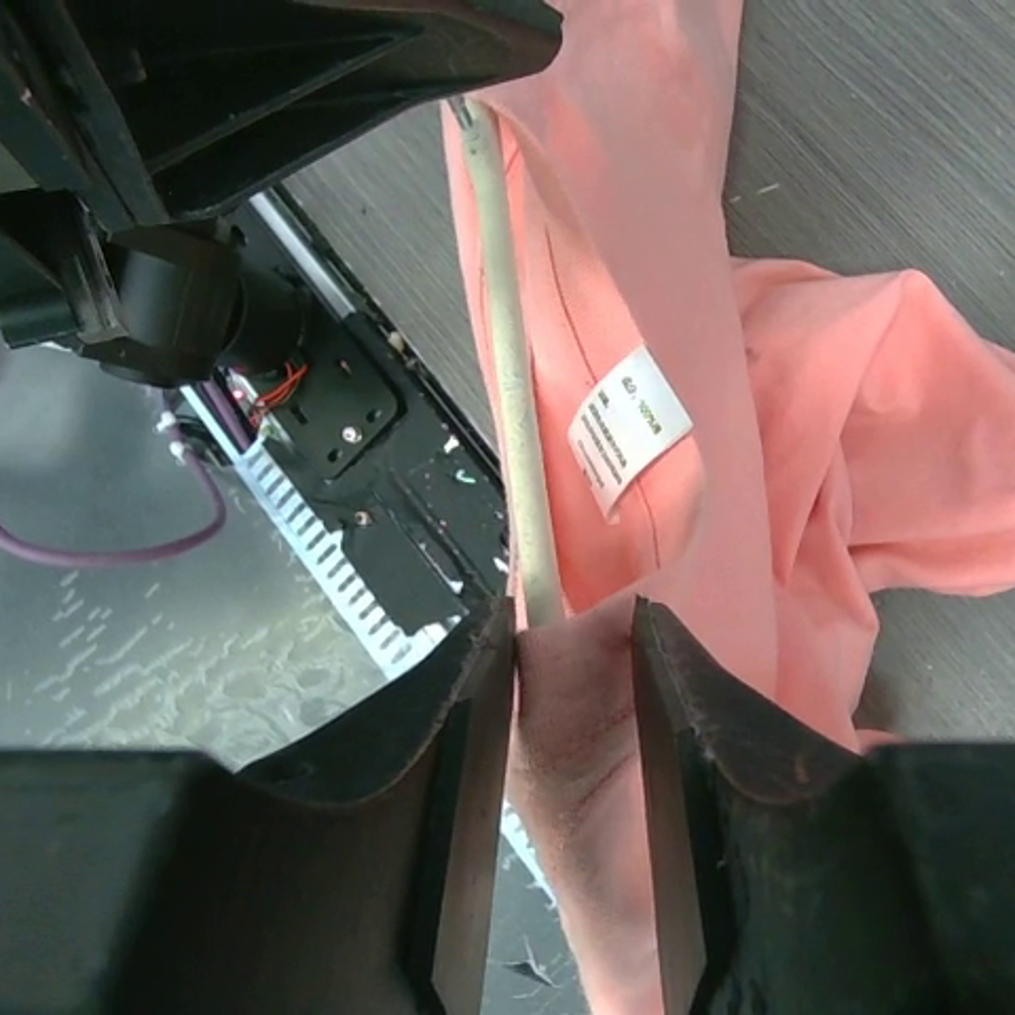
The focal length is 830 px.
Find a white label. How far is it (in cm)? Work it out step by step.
Pixel: (633, 417)
Endpoints: (584, 470), (667, 382)
Size in the image = √((667 - 584)² + (470 - 382)²) = 121 px
Real size ≈ 2.7 cm
Distance from the camera = focal length × real size / size in the image = 830 × 2.7 / 121 = 18.5 cm
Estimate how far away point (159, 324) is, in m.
0.38
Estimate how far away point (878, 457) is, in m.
0.38
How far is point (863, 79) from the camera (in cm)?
40.1
